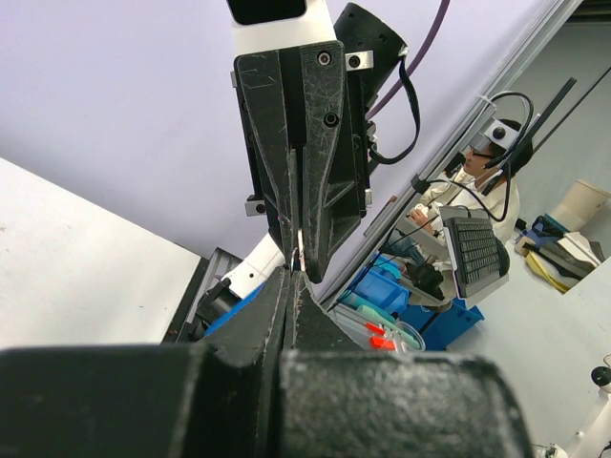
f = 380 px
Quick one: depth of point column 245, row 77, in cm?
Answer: 19.2 centimetres.
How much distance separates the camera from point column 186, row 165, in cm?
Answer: 81.2 centimetres.
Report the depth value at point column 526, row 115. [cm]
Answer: 61.4 centimetres.
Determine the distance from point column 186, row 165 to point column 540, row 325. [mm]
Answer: 2313 millimetres.
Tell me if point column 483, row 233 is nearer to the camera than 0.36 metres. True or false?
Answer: False.
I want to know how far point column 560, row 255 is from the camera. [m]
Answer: 2.377 metres.
